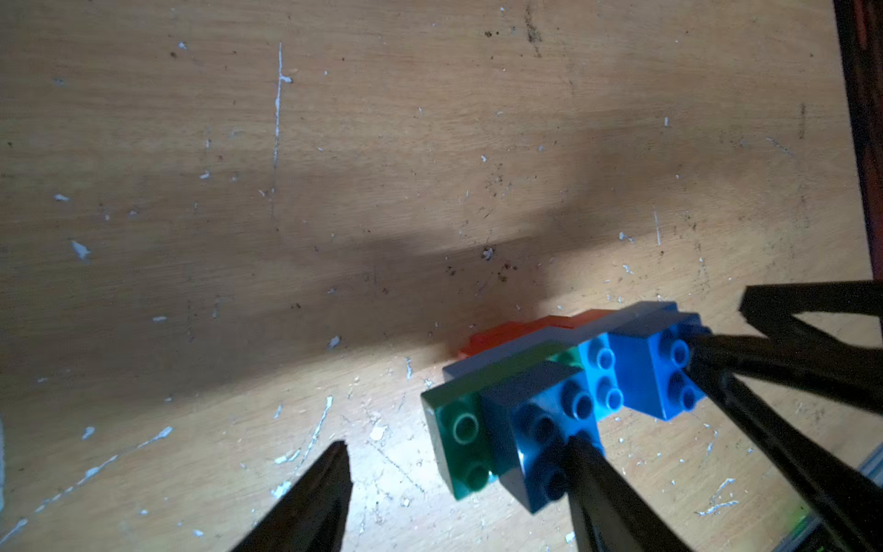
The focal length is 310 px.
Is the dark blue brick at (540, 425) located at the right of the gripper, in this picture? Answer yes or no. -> Yes
